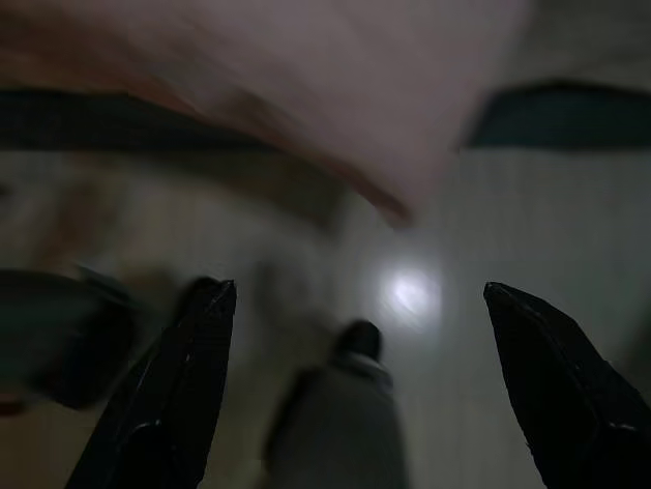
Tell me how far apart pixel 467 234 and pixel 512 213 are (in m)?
0.08

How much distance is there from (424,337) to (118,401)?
0.60 meters

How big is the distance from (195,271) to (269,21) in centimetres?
55.7

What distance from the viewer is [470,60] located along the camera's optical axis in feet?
0.63

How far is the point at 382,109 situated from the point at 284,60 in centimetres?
5.1

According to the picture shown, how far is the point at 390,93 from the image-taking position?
189 mm

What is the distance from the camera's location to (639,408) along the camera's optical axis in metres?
0.07

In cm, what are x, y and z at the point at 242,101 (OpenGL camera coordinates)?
(-3.8, 6.5, -18.8)

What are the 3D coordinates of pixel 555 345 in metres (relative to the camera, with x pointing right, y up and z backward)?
(0.044, -0.019, -0.078)

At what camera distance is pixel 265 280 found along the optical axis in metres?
0.65

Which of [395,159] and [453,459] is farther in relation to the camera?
[453,459]

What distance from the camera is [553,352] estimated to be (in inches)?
3.06

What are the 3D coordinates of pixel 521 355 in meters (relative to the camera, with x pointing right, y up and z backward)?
(0.044, -0.025, -0.092)

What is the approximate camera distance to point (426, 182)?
0.22 metres

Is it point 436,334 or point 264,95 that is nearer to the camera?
point 264,95

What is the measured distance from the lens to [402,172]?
0.715 ft

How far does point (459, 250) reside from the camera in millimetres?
635

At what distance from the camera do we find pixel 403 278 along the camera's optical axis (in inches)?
24.93

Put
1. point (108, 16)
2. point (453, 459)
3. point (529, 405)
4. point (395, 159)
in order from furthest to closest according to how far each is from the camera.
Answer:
point (453, 459)
point (395, 159)
point (108, 16)
point (529, 405)

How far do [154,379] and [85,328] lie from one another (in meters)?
0.28

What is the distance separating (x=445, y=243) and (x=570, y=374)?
1.912 feet

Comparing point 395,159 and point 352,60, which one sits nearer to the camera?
point 352,60

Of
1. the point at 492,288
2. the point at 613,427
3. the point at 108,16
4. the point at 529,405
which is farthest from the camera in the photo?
the point at 108,16
